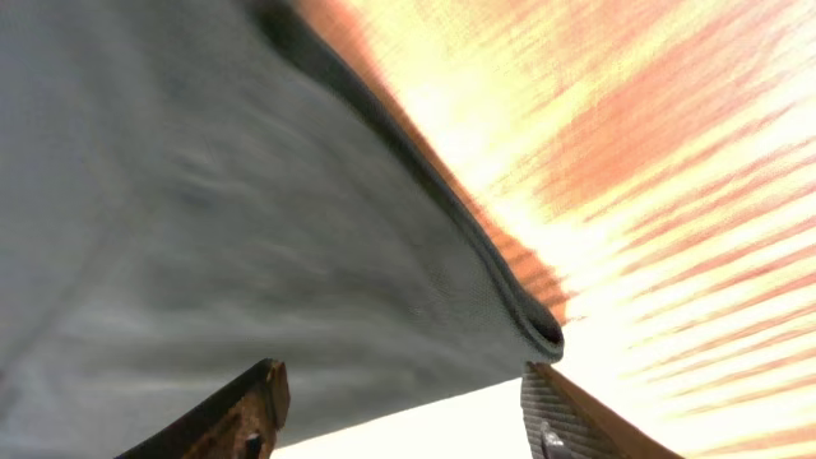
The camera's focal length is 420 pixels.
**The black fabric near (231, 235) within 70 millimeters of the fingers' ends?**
No

